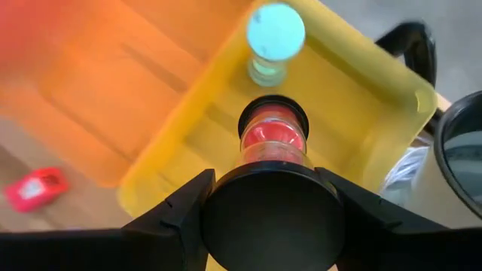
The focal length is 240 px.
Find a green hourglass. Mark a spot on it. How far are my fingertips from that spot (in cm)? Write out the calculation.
Where the fingertips would meet: at (269, 176), depth ~ 10.9 cm
Green hourglass: at (275, 38), depth ~ 18.3 cm
Ahead = object depth - fingertip depth = 18.3 - 10.9 = 7.4 cm
Right of the fingertips ~ 1.2 cm
Down from the fingertips ~ -9.2 cm
Distance = sqrt(ahead**2 + right**2 + down**2) = sqrt(7.4**2 + 1.2**2 + (-9.2)**2) = 11.9 cm
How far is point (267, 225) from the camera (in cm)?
7.2
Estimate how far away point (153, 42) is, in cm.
28.4
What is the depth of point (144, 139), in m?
0.29
